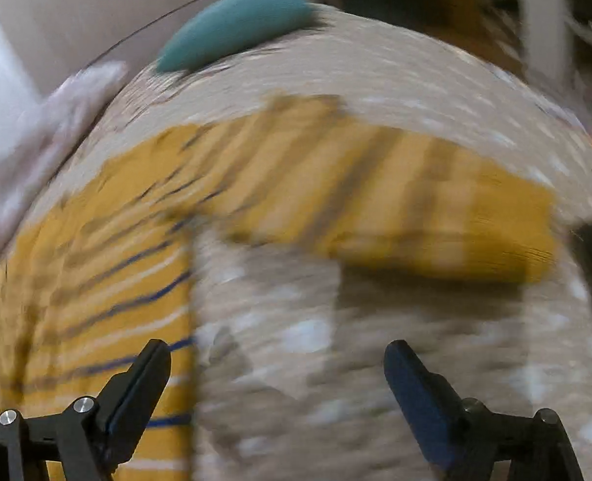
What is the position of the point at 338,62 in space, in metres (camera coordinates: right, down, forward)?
(0.061, -0.246, 0.362)

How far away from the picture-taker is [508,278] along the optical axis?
4.16 inches

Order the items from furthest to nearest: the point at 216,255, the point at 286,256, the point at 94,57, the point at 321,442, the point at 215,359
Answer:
the point at 94,57, the point at 216,255, the point at 286,256, the point at 215,359, the point at 321,442

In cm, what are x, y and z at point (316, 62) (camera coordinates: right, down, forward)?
(3.5, -26.7, 39.6)

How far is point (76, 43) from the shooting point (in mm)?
1352

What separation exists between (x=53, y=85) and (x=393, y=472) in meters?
2.639

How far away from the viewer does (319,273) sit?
152 mm

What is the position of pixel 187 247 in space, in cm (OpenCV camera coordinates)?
(-7.3, 0.4, 19.3)

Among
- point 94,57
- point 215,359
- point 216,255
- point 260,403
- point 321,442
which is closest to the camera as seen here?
point 321,442

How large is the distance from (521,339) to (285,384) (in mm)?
103

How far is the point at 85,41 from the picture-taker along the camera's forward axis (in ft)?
4.494

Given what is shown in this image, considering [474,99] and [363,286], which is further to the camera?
[474,99]

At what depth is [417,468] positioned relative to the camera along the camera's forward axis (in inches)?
3.06

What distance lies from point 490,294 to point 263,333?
0.355 feet

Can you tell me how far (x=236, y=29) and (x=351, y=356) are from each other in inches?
28.98

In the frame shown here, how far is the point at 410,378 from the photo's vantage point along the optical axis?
0.264 ft

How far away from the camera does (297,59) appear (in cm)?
44.7

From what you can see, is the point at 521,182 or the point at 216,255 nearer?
the point at 521,182

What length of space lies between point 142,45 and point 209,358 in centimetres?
222.7

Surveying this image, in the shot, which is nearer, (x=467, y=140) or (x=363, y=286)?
(x=363, y=286)

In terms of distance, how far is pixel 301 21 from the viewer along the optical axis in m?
0.563

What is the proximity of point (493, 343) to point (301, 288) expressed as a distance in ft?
0.315

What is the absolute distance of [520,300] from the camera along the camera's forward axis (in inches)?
3.96
